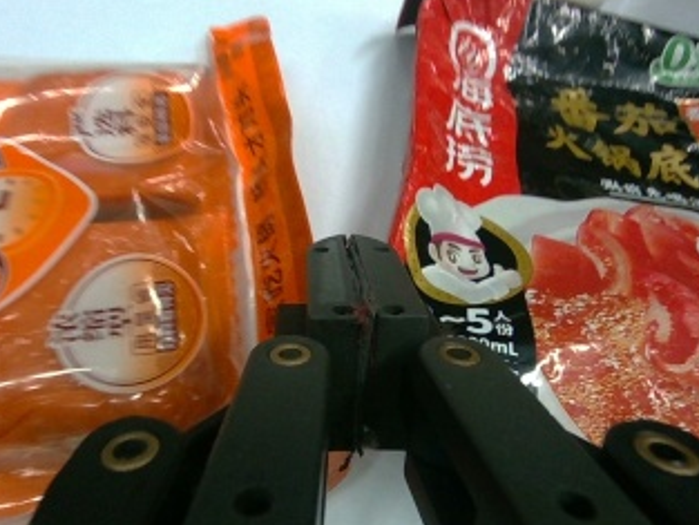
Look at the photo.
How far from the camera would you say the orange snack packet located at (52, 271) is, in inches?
I'd say 4.5 inches.

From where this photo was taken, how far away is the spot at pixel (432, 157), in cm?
I'd say 15.4 centimeters.

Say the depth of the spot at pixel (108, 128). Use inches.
That's 5.5 inches.

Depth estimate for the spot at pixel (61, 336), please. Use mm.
The camera is 107 millimeters from the spot at pixel (61, 336).

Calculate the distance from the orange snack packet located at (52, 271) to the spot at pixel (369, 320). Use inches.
3.3 inches

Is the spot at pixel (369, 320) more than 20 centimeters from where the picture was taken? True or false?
False

